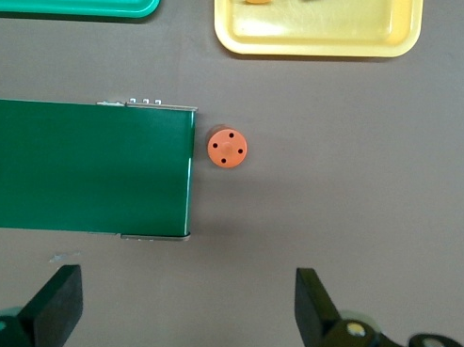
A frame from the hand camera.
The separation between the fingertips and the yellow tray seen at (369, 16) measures 45.0 centimetres.
